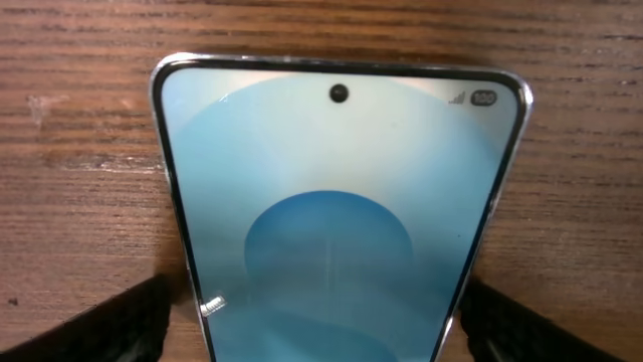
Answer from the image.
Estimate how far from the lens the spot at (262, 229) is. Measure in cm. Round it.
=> The camera is separated from the spot at (262, 229) by 8 cm.
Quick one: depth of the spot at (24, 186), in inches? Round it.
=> The spot at (24, 186) lies at roughly 3 in from the camera.
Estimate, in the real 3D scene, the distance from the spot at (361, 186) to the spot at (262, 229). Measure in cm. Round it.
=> A string stretched from the spot at (361, 186) to the spot at (262, 229) would measure 3 cm.
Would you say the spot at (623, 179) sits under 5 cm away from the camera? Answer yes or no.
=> no
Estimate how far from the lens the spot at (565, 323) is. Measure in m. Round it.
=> Looking through the camera, the spot at (565, 323) is about 0.11 m away.
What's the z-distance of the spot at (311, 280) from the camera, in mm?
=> The spot at (311, 280) is at a depth of 89 mm.
